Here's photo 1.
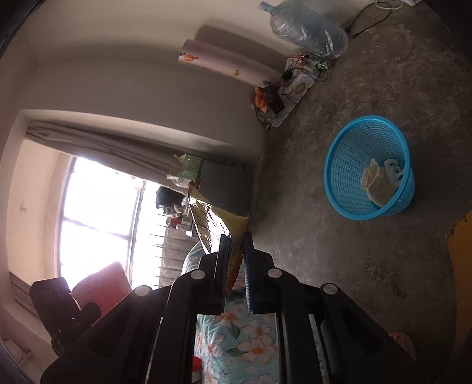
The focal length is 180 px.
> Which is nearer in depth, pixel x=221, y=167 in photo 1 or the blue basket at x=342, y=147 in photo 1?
blue basket at x=342, y=147 in photo 1
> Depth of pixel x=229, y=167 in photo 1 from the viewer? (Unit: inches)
54.4
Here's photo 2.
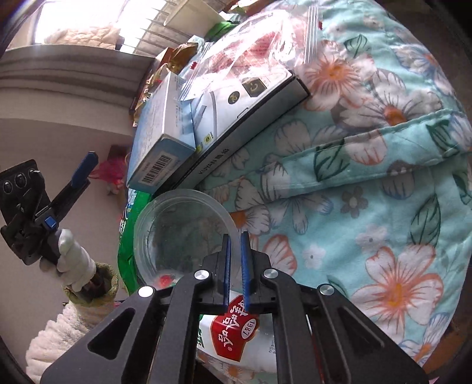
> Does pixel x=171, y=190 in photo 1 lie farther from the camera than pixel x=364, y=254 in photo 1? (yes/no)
yes
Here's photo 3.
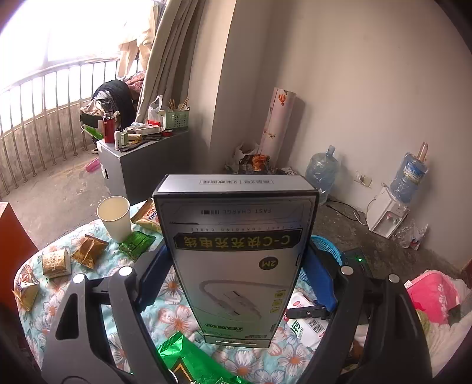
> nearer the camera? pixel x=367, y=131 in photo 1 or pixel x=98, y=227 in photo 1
pixel x=367, y=131 in photo 1
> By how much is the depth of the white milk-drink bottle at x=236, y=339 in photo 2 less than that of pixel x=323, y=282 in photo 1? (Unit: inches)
20.0
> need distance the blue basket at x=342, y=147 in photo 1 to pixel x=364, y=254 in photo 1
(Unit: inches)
13.7
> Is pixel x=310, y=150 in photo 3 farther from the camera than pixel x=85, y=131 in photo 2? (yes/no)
yes
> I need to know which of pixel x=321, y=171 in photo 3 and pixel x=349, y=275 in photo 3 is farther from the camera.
pixel x=321, y=171 in photo 3
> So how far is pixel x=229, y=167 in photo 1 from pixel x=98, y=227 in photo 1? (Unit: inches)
88.0
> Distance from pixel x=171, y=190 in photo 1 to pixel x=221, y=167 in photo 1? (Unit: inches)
25.8
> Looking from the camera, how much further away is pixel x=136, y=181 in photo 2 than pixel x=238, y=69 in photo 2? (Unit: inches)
1.3
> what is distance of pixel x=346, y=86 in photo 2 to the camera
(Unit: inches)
3.1
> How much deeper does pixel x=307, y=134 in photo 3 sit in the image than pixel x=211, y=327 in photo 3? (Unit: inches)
53.8
